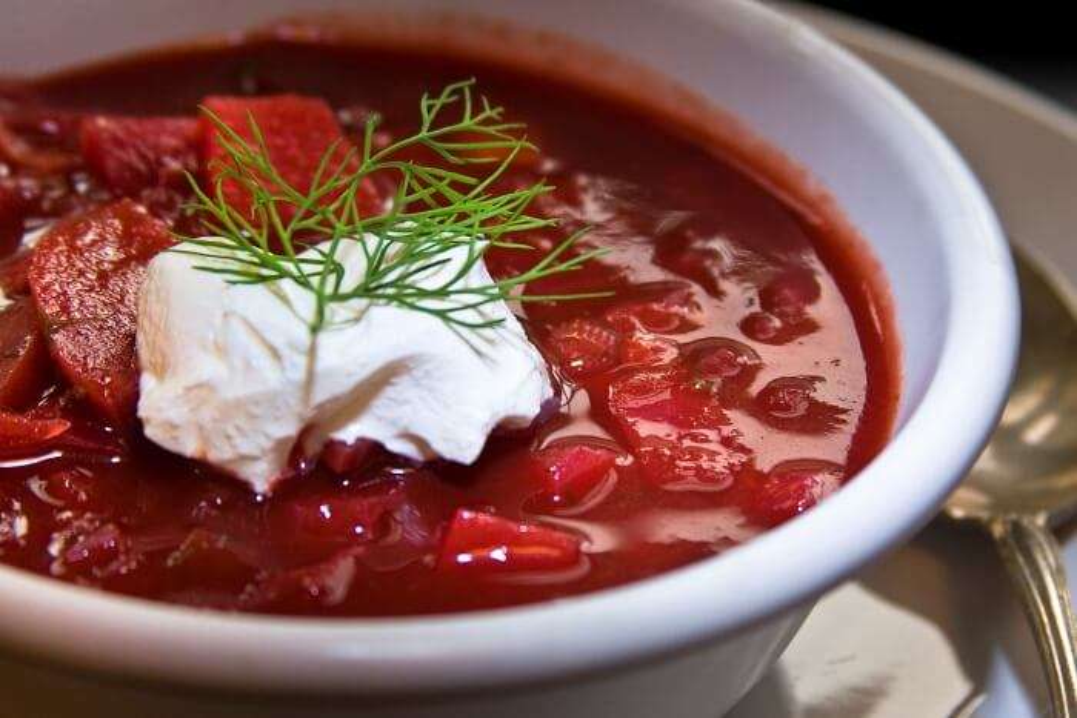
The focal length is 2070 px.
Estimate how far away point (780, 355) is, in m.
0.264
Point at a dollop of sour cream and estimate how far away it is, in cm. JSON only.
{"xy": [325, 377], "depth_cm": 22.9}
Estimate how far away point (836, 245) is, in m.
0.287
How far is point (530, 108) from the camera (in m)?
0.319
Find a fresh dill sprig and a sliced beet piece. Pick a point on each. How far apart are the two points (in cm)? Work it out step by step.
Fresh dill sprig: at (396, 234), depth ≈ 24.8 cm
Sliced beet piece: at (97, 299), depth ≈ 25.1 cm
Difference across the image ≈ 3.7 cm
Depth difference = 25.1 - 24.8 = 0.3 cm
Distance = √(difference across the image² + depth difference²) = √(3.7² + 0.3²) = 3.7 cm
